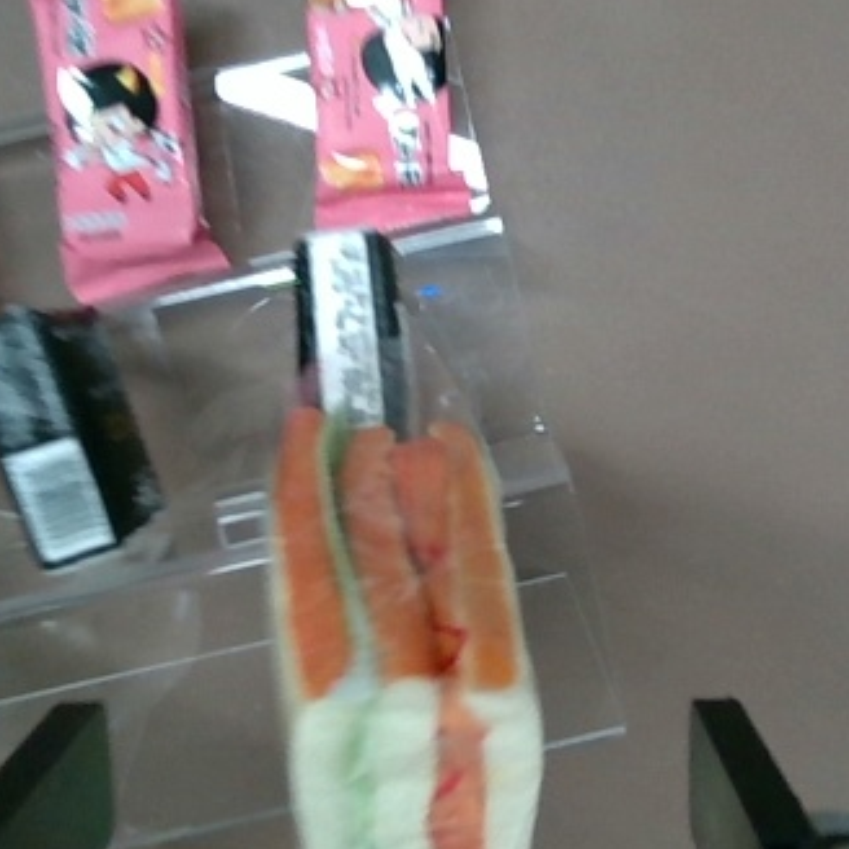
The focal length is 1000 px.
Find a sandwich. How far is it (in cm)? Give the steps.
Position in the image: (399, 650)
Opposite edges: (283, 688), (530, 663)
Span in pixels = √((530 − 283)² + (688 − 663)²) = 248 px
True span ≈ 4.6 cm
Distance = focal length × true span / span in pixels = 1000 × 4.6 / 248 = 18.5 cm
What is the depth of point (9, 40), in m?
0.412
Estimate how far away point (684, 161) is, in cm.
42.2
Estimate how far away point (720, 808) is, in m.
0.120
